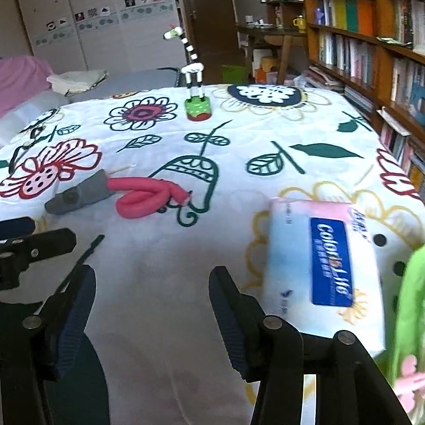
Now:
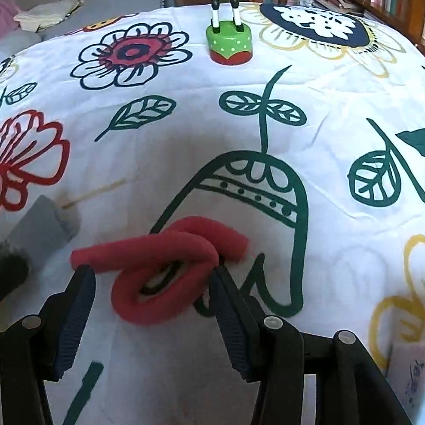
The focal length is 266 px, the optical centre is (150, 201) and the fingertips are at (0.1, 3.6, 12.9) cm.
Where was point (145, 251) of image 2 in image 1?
[134, 185]
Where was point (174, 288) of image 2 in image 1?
[147, 202]
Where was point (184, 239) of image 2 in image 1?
[154, 182]
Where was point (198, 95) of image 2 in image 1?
[174, 134]
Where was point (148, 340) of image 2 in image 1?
[131, 223]
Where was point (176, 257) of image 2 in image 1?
[150, 189]
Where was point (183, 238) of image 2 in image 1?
[154, 182]
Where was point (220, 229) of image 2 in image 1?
[172, 183]
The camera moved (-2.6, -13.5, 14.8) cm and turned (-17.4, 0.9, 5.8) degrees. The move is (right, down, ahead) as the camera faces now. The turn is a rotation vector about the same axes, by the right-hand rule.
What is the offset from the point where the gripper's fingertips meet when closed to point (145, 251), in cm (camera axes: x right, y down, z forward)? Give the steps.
Match in image 1: (134, 185)
Lens distortion: small
Without the rotation = (134, 185) rotated by (17.4, -0.9, -5.8) degrees = (123, 102)
Disparity in y = 102 - 251 = -149 px
Pixels from centre = 102 - 201 = -99 px
Depth = (focal length × move down - pixels from centre × move ahead) / disparity = (266 × (-13.5) - (-99) × 14.8) / (-149) = (-3591 - (-1465.2)) / (-149) = -2125.8 / (-149) = 14.3 cm
Right of the camera = (x - centre x) × depth / focal length = (145 - 150) × 14.3 / 266 = -0.3 cm
Down from the camera = (y - centre y) × depth / focal length = (251 - 201) × 14.3 / 266 = 2.7 cm
From the fingertips = (right, down, depth) - fingertips = (-0.3, 2.7, 14.3) - (0.1, 3.6, 12.9) = (-0.4, -0.9, 1.4) cm
Between the fingers? maybe
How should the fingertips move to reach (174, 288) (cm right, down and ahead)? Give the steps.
Match in image 1: (147, 202)
Lens distortion: small
Without the rotation = (147, 202) rotated by (17.4, -0.9, -5.8) degrees = (138, 119)
Disparity in y = 119 - 288 = -169 px
Pixels from centre = 119 - 201 = -82 px
Depth = (focal length × move down - pixels from centre × move ahead) / disparity = (266 × (-13.5) - (-82) × 14.8) / (-169) = (-3591 - (-1213.6)) / (-169) = -2377.4 / (-169) = 14.1 cm
Right of the camera ≈ 1.3 cm
Down from the camera ≈ 4.8 cm
From the fingertips = (right, down, depth) - fingertips = (1.3, 4.8, 14.1) - (0.1, 3.6, 12.9) = (1.2, 1.2, 1.2) cm
Between the fingers? maybe
